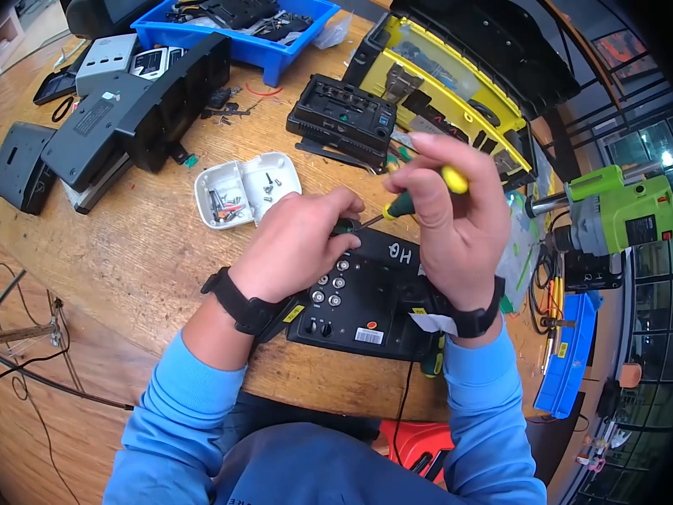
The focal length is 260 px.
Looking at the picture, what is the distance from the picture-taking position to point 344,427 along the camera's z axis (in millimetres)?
494

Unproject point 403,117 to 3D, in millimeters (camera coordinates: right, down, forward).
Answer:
(110, -214, 361)

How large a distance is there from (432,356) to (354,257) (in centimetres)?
18.3

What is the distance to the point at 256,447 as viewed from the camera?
0.279m

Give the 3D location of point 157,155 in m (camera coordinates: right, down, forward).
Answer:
(-0.216, -0.123, 0.245)

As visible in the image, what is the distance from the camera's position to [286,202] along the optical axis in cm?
23.1

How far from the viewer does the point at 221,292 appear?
200 millimetres

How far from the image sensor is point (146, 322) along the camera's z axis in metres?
0.239

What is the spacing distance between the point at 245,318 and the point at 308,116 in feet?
0.848

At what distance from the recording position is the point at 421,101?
1.044 feet

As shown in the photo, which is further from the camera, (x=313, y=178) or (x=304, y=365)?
(x=313, y=178)

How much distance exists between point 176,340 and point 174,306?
0.069m

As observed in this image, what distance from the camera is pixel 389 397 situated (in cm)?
32.8

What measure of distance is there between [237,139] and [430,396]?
0.472 meters

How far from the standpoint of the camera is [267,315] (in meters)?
0.210

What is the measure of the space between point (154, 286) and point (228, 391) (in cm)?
15.2

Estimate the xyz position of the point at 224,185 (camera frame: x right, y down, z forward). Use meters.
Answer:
(-0.135, -0.084, 0.289)

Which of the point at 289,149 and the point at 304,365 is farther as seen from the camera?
the point at 289,149

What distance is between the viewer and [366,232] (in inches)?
11.96

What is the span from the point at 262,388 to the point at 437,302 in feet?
0.744
